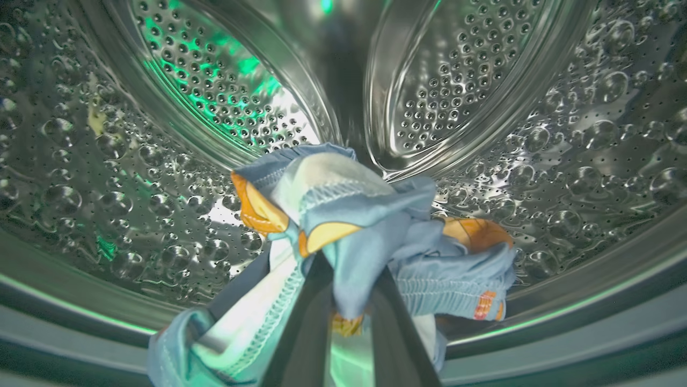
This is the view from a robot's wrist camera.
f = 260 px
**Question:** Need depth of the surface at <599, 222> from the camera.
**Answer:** 0.184 metres

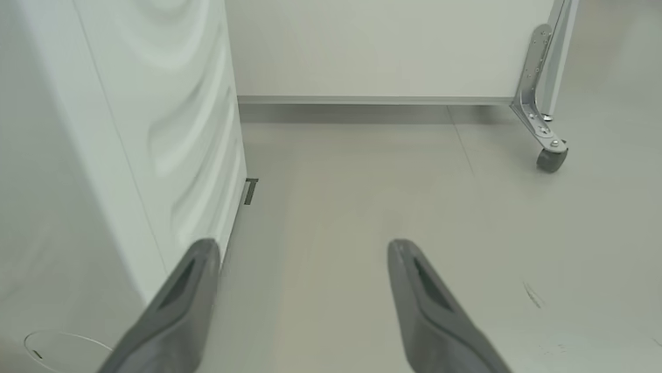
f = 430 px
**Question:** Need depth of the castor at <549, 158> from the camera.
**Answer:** 0.916 metres

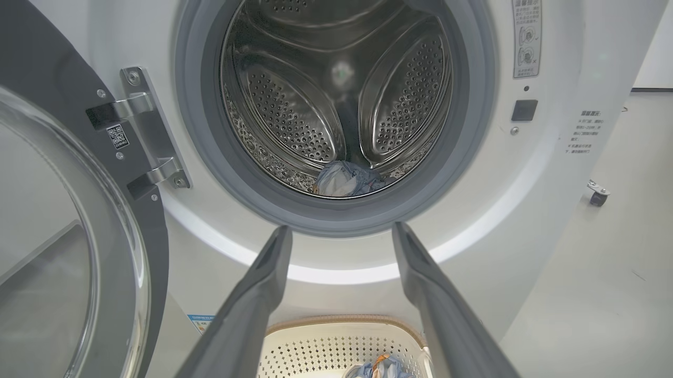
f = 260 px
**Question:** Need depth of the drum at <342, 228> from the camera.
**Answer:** 0.353 metres

